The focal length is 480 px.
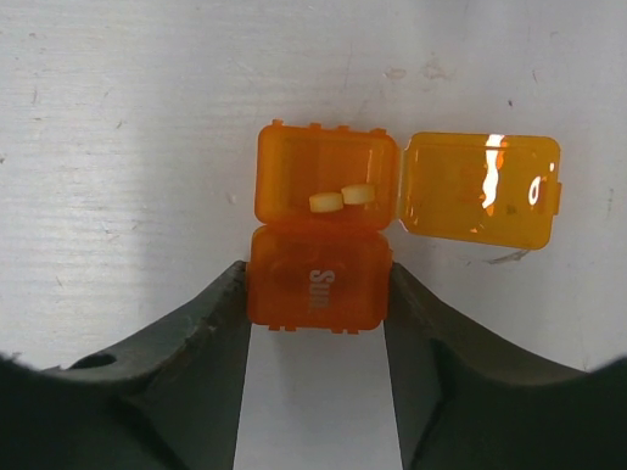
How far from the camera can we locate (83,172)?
0.145 metres

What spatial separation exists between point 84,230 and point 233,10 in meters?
0.081

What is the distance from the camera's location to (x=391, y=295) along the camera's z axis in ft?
0.371

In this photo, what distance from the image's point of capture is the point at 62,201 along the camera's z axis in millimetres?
145

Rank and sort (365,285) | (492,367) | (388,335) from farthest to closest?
(365,285) → (388,335) → (492,367)

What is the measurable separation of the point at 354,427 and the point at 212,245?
80 millimetres

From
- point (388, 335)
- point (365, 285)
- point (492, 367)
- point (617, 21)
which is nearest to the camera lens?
point (492, 367)

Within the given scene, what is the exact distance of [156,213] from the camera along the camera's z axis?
0.148 m

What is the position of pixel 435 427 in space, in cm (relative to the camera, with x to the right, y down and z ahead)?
(1.7, 2.7, 6.8)

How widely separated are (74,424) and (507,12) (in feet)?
0.528

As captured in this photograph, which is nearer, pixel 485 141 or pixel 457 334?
pixel 457 334

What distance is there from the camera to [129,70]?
0.463ft

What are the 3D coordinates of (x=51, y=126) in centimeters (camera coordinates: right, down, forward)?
(-7.9, -3.3, 14.2)

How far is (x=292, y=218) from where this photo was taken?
0.431 feet

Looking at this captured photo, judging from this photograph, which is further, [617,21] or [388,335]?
[617,21]

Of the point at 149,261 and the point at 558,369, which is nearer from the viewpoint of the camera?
the point at 558,369

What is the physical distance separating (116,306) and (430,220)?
10.1 cm

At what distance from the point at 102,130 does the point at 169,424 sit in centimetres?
11.2

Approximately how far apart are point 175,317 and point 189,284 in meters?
0.054

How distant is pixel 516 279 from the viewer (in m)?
0.163

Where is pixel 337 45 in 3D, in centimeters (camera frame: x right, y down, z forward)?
(0.8, -5.9, 14.5)

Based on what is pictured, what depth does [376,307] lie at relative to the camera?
13.3 centimetres

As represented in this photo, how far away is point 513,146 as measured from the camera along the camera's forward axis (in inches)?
4.64
